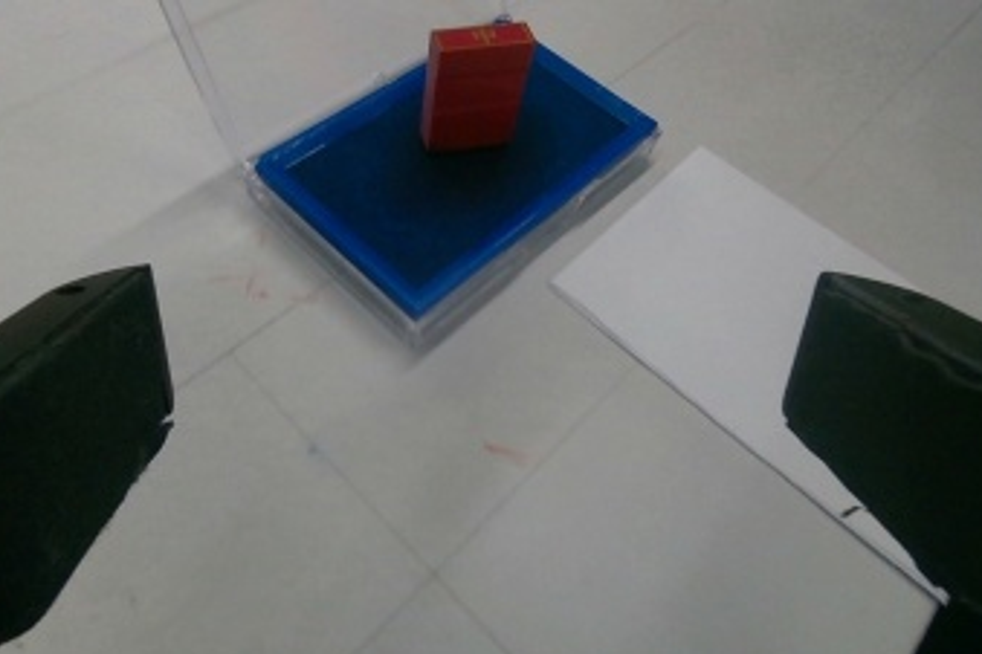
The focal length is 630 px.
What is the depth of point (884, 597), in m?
0.18
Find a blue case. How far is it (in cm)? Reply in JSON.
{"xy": [459, 195], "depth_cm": 22.2}
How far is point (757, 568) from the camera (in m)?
0.18
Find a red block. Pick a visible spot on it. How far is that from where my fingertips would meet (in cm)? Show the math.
Where the fingertips would meet: at (462, 320), depth ≈ 10.8 cm
Red block: at (479, 88), depth ≈ 21.0 cm
Forward = object depth − fingertip depth = 21.0 − 10.8 = 10.2 cm
Right of the fingertips ≈ 1.0 cm
Down from the fingertips ≈ -8.2 cm
Total distance = √(forward² + right² + down²) = √(10.2² + 1.0² + (-8.2)²) = 13.1 cm
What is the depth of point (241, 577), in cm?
16.7
